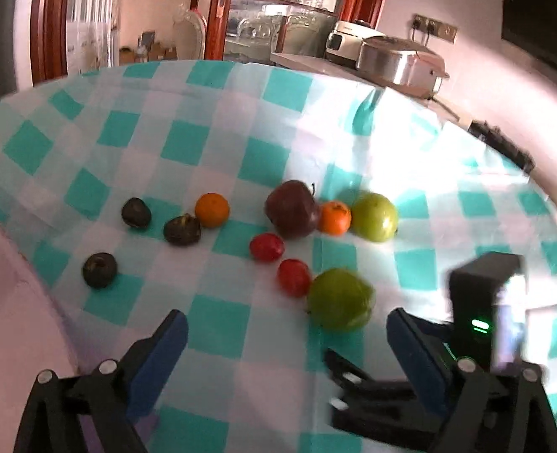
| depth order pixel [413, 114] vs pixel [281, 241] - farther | pixel [413, 114] |
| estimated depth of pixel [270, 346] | 22.4 centimetres |
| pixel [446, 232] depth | 31.9 centimetres |
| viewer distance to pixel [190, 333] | 22.1 centimetres |
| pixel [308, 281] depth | 26.5 centimetres |
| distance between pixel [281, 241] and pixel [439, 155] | 30.0 centimetres |
